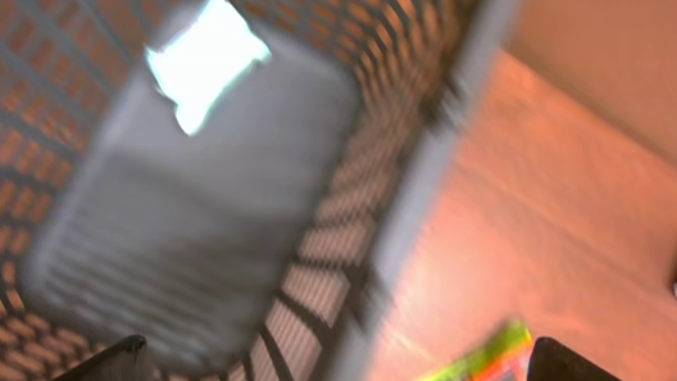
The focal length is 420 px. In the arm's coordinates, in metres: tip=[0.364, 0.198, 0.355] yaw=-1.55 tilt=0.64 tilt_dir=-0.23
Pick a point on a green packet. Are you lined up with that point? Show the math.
Green packet: at (481, 377)
Going straight down, the gripper lands at: (273, 296)
Gap right in the picture ≈ 0.238 m
Gap up in the picture ≈ -0.092 m
Picture right, in the arm's axes = (cos(yaw), sin(yaw)) = (cos(-1.55), sin(-1.55)) = (0.021, -1.000)
Picture up, in the arm's axes = (-sin(yaw), cos(yaw)) = (1.000, 0.021)
Move = gap right × picture right + gap up × picture up = 0.238 × (0.021, -1.000) + (-0.092) × (1.000, 0.021) = (-0.087, -0.240) m
New position = tip + move = (0.364, 0.198) + (-0.087, -0.240) = (0.277, -0.042) m
Distance to move = √((-0.087)² + (-0.240)²) = 0.255 m
Lined up (within 0.02 m)? 0.255 ≥ 0.02, so no
